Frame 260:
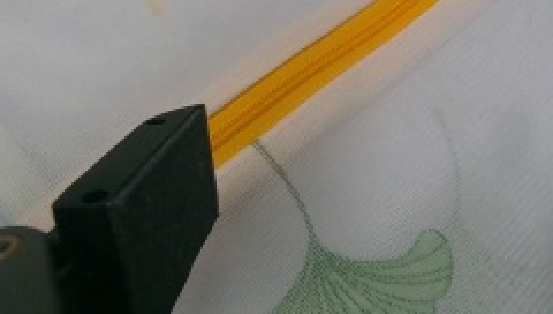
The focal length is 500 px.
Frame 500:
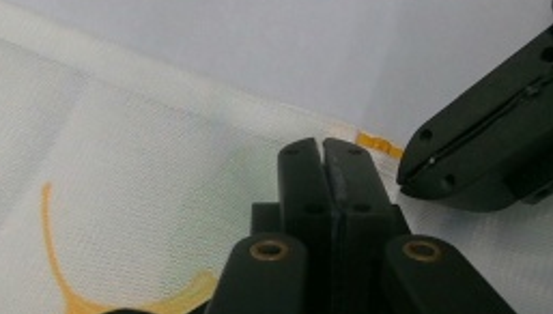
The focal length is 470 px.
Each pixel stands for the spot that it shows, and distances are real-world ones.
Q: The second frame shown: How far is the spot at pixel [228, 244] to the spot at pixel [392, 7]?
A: 3.3 inches.
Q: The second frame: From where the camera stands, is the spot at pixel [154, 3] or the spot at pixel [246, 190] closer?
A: The spot at pixel [246, 190].
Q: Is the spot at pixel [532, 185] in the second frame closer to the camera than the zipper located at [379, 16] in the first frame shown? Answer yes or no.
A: Yes.
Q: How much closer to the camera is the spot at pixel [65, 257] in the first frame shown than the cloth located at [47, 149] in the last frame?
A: 1.7 inches.
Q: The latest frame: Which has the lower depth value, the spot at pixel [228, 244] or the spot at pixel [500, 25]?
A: The spot at pixel [228, 244].
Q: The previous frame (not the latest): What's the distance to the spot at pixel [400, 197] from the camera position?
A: 4.6 inches.
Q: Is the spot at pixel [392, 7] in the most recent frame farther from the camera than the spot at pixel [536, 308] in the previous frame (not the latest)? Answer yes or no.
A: Yes.
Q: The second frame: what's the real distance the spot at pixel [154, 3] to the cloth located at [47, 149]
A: 2.0 inches.
